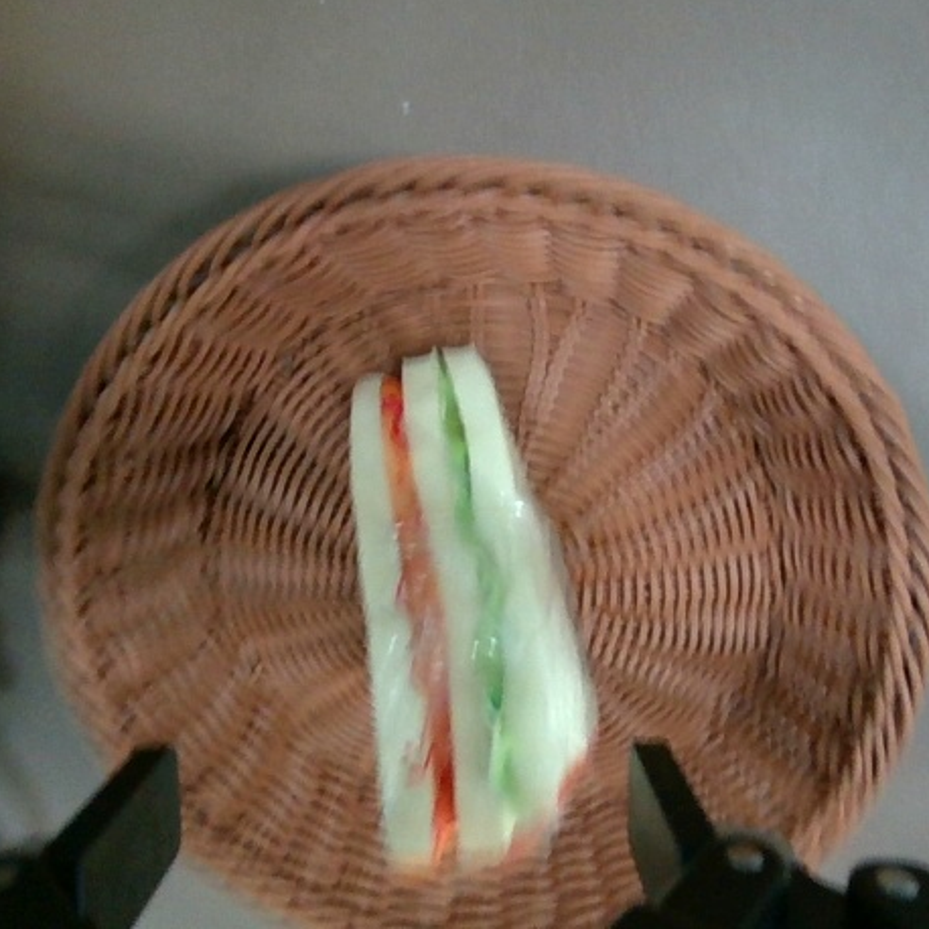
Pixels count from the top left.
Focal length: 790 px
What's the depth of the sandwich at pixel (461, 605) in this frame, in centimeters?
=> 20.8 cm
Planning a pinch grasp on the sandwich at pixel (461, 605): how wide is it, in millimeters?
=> 56 mm
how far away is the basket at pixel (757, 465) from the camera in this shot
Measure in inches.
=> 11.1 in
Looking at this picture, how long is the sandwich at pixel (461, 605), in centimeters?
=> 14.8 cm
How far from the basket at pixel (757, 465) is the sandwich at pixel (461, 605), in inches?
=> 5.1 in
